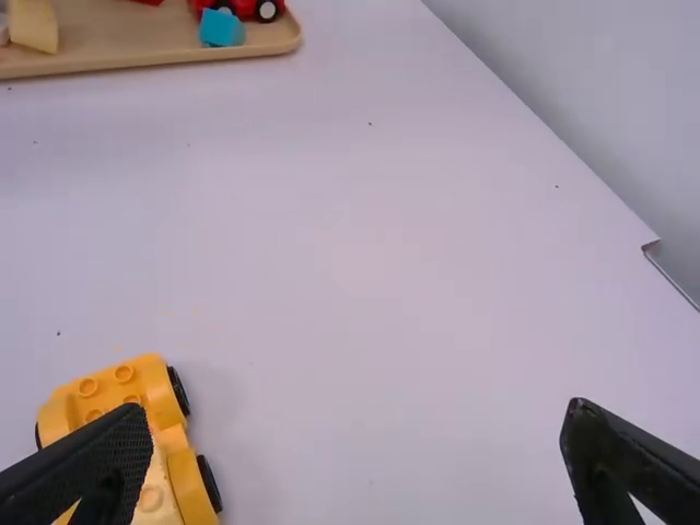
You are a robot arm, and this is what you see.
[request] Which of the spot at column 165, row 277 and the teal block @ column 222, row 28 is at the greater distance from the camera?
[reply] the teal block @ column 222, row 28
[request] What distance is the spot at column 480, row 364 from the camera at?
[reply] 26.5 centimeters from the camera.
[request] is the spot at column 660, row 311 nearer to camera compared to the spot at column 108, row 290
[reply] Nope
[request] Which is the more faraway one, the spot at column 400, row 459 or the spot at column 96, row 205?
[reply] Farther: the spot at column 96, row 205
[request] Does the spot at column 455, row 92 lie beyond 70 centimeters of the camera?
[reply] Nope
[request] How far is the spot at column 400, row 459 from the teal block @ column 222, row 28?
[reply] Around 39.8 centimeters, point to point.
